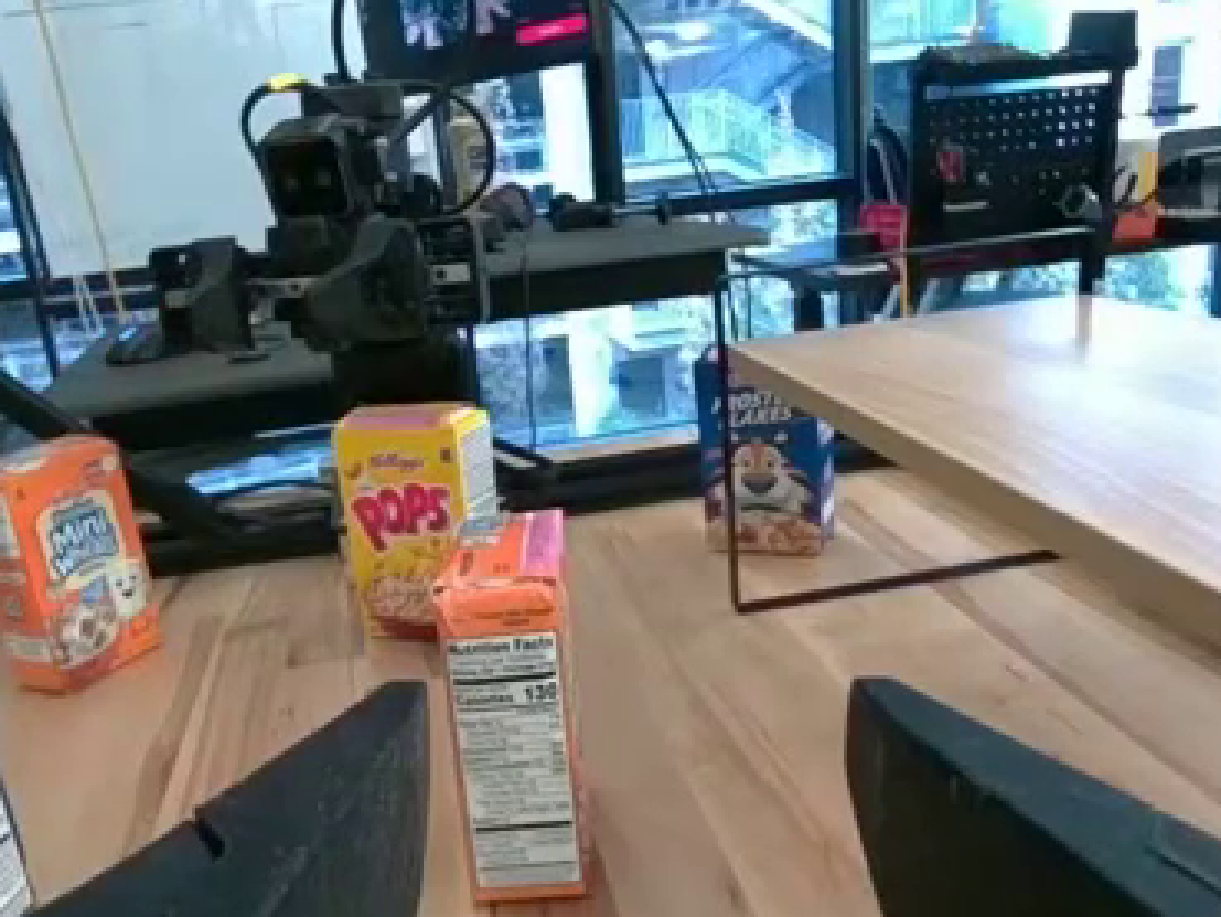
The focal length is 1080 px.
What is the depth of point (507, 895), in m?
0.377
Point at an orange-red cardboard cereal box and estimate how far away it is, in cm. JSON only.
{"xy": [504, 574], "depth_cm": 34.6}
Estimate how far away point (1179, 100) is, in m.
3.318
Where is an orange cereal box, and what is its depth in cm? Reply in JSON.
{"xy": [47, 501], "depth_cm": 55.9}
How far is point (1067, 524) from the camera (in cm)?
27.4
